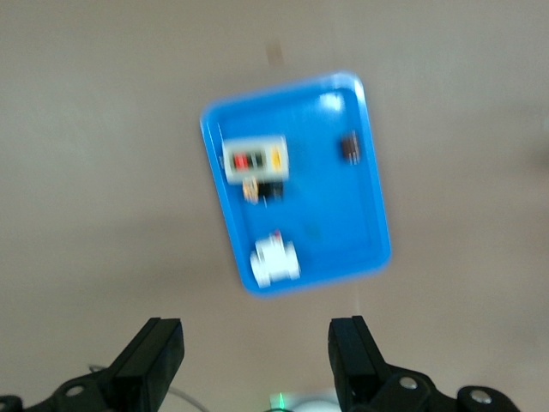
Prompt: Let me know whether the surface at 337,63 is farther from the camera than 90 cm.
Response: No

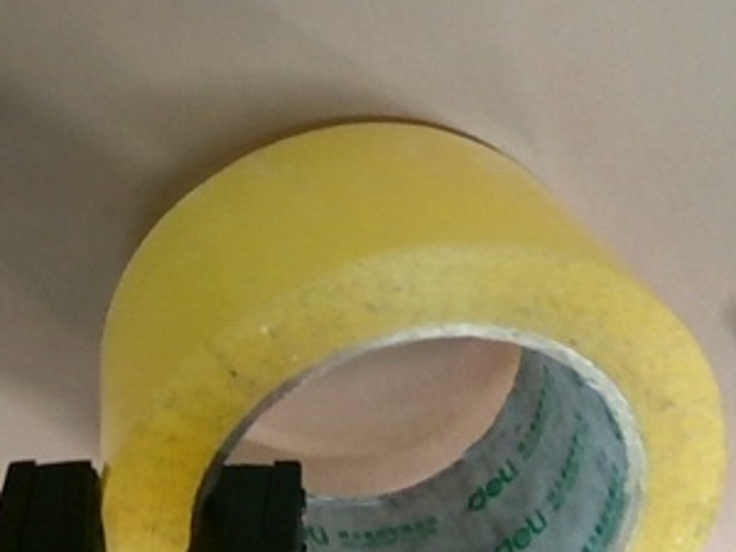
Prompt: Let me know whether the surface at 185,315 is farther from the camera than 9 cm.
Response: Yes

